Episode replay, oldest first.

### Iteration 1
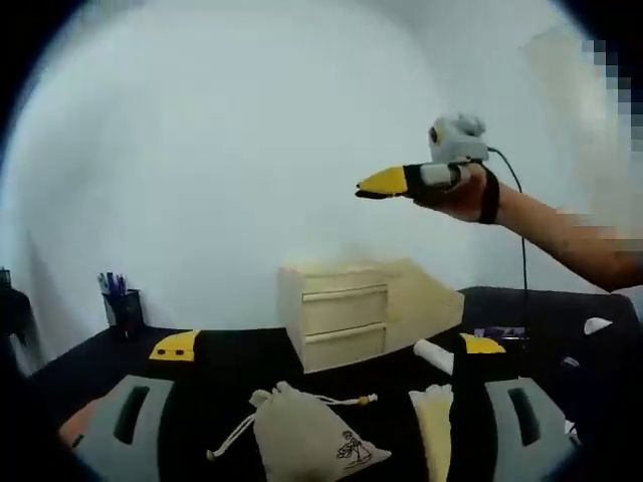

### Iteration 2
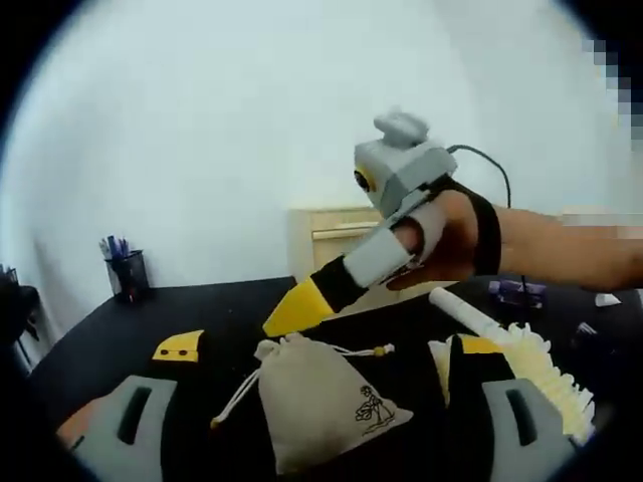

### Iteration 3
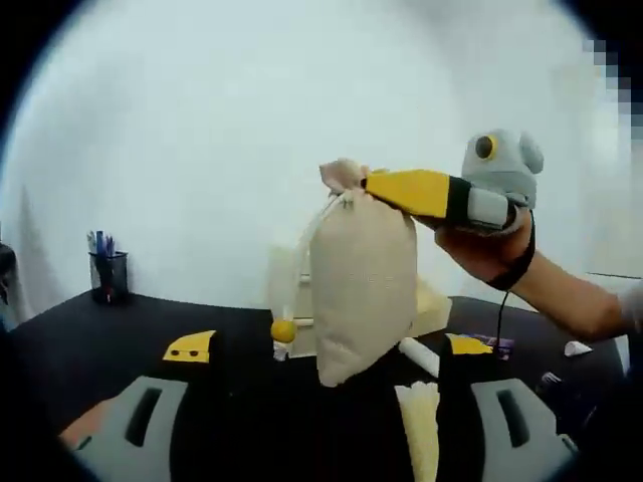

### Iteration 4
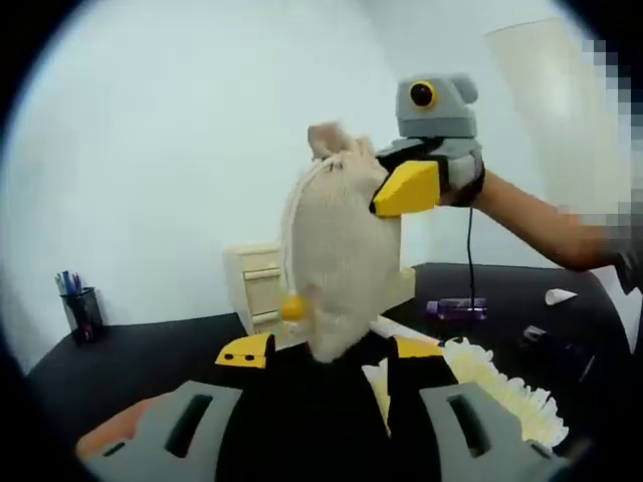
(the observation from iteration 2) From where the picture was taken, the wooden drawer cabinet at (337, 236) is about 10 inches away.
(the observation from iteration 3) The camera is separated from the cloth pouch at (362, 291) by 4 inches.
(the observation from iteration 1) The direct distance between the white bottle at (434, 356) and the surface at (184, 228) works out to 21 inches.
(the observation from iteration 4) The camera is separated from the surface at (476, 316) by 10 inches.
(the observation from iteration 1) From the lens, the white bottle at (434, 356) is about 9 inches away.
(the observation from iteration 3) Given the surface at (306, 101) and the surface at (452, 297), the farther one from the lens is the surface at (452, 297).
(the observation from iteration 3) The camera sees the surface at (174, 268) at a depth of 15 inches.
